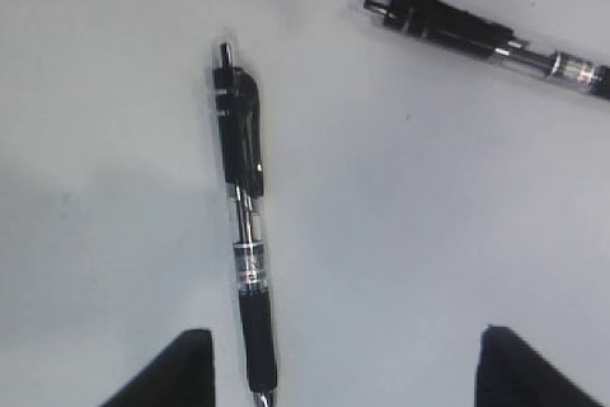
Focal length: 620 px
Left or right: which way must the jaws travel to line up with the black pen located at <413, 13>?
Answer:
right
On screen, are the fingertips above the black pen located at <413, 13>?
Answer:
no
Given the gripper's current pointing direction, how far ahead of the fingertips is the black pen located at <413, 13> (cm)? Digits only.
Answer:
14.0
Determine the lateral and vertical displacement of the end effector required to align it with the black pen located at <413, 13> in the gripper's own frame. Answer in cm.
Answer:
right by 2.6, then up by 5.7
